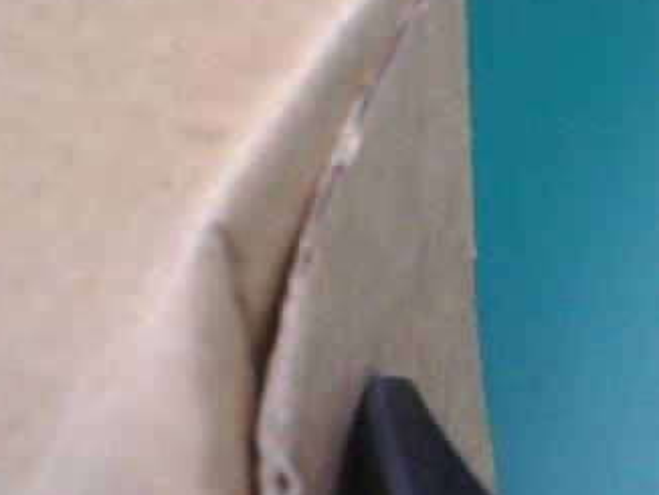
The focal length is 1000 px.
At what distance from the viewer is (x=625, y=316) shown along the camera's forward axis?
11.00 inches

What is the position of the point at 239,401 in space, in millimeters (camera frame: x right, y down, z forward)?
(-7, 12, 80)

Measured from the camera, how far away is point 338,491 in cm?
10.3

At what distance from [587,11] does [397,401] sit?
0.904 ft

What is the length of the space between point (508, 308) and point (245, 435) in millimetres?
216

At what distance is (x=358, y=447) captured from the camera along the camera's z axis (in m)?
0.108

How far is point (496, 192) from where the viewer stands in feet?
1.033

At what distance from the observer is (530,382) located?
0.273 meters

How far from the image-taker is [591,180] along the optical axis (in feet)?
1.013

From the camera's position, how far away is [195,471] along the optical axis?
0.243 feet

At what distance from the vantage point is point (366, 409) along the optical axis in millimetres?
109

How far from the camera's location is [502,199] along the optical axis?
1.027 ft

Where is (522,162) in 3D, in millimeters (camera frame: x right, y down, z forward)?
(61, -27, 319)

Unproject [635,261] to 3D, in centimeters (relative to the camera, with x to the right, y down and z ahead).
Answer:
(8.7, 0.4, 28.8)
